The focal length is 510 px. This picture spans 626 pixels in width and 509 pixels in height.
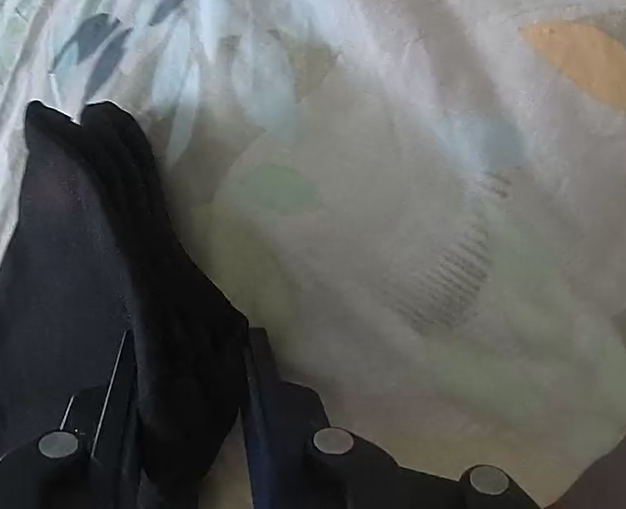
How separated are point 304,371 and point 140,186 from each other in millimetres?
80

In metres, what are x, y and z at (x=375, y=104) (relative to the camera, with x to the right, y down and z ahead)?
(0.016, -0.036, 0.121)

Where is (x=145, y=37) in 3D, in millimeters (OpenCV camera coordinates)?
(-64, -86, 182)

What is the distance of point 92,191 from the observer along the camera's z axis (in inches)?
6.11

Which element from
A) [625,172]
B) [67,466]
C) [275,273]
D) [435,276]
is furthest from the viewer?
[275,273]

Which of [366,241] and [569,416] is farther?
[366,241]

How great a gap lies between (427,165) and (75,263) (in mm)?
120

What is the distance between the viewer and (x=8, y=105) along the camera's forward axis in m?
0.25

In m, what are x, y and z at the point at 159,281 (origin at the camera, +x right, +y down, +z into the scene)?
(-0.041, 0.007, 0.133)

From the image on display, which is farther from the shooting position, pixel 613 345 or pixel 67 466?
pixel 613 345

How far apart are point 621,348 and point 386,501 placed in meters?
0.06

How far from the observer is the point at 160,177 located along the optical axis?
167 mm

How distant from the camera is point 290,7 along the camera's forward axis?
0.455 feet

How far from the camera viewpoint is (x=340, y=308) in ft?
0.41

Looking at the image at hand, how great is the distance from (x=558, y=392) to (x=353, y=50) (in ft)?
0.31

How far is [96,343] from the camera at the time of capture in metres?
0.15

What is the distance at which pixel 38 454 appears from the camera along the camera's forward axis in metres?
0.07

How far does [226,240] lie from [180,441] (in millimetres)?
58

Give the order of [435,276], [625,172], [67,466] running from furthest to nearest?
[435,276], [625,172], [67,466]

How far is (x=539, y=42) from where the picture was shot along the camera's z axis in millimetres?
98

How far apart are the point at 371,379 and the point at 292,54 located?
8.9 centimetres

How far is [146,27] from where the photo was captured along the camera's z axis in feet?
0.60

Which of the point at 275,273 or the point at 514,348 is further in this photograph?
the point at 275,273
